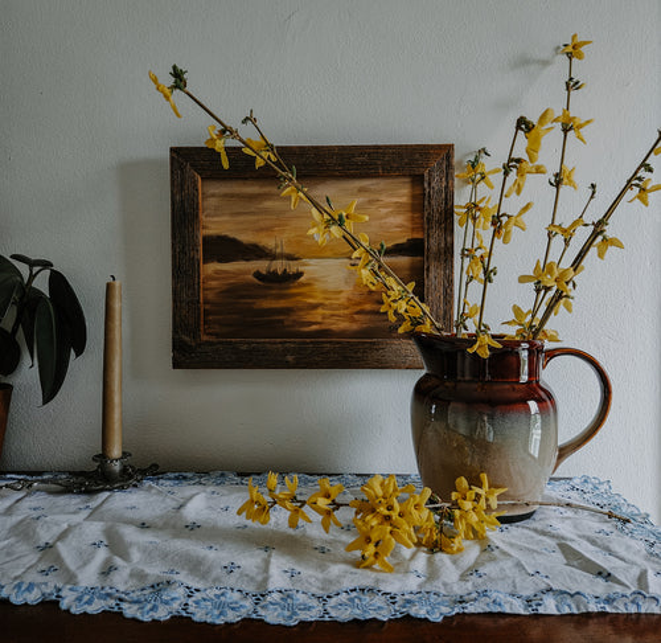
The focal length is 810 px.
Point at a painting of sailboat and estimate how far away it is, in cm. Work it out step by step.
Location: (299, 261)
Endpoints: (204, 277), (423, 234)
Span in pixels = sqrt((423 - 204)^2 + (277 - 234)^2) = 223 px
Physical span: about 27.2 cm
Distance from the camera = focal length * physical span / span in pixels = 810 * 27.2 / 223 = 98.8 cm
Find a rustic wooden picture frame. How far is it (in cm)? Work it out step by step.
Location: (308, 166)
Endpoints: (173, 290), (451, 213)
Span in pixels = sqrt((451 - 173)^2 + (290 - 213)^2) = 288 px
Physical span: about 34.8 cm
Distance from the camera = focal length * physical span / span in pixels = 810 * 34.8 / 288 = 97.9 cm
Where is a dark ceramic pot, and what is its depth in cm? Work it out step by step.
Location: (493, 418)
Endpoints: (414, 392), (586, 442)
Span in pixels = sqrt((586 - 414)^2 + (442 - 392)^2) = 179 px
Physical span: about 18.0 cm
Distance from the camera = focal length * physical span / span in pixels = 810 * 18.0 / 179 = 81.5 cm
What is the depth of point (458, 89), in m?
0.98
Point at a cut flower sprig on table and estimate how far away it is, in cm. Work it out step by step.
Location: (393, 514)
Endpoints: (239, 508), (628, 521)
Span in pixels = sqrt((628 - 239)^2 + (521 - 508)^2) = 389 px
Physical span: about 36.0 cm
Distance from the camera = focal length * physical span / span in pixels = 810 * 36.0 / 389 = 75.0 cm
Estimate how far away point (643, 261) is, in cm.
98.9
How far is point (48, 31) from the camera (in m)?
1.00
